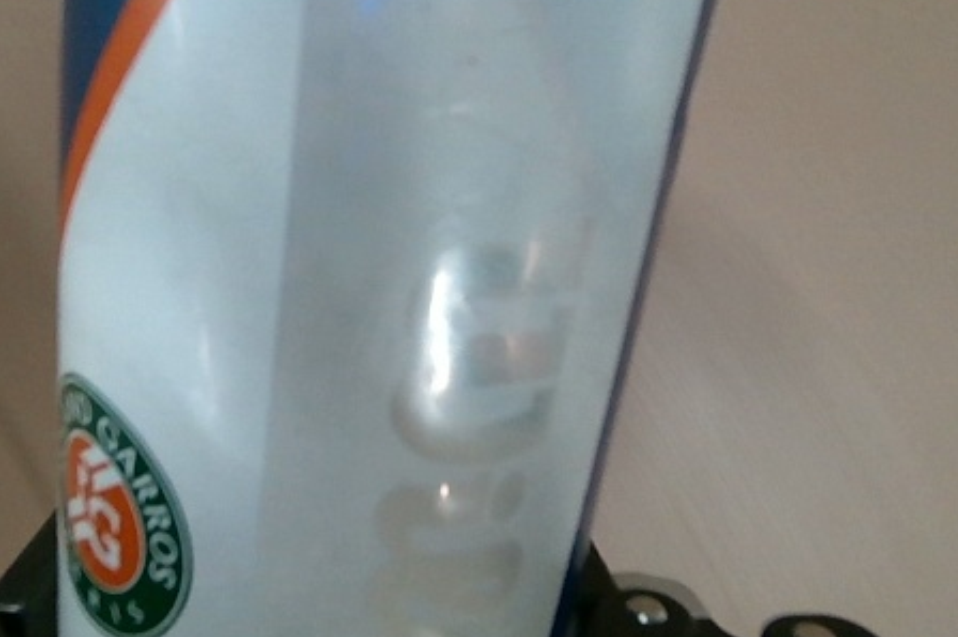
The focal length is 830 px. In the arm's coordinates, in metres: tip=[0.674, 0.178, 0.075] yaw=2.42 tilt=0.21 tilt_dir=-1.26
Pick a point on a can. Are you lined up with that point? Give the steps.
Can: at (368, 187)
Spot straight below the gripper: (381, 415)
Error right in the image: about 0.027 m
Error up in the image: about 0.062 m
Image right, in the arm's axes = (cos(yaw), sin(yaw)) = (cos(2.42), sin(2.42)) = (-0.751, 0.661)
Image up, in the arm's axes = (-sin(yaw), cos(yaw)) = (-0.661, -0.751)
Move = error right * image right + error up * image up = 0.027 * (-0.751, 0.661) + 0.062 * (-0.661, -0.751) = (-0.061, -0.029) m
New position = tip + move = (0.674, 0.178) + (-0.061, -0.029) = (0.613, 0.149) m
Length of the move = sqrt((-0.061)^2 + (-0.029)^2) = 0.068 m
Lined up (within 0.02 m)? 0.068 >= 0.02, so no
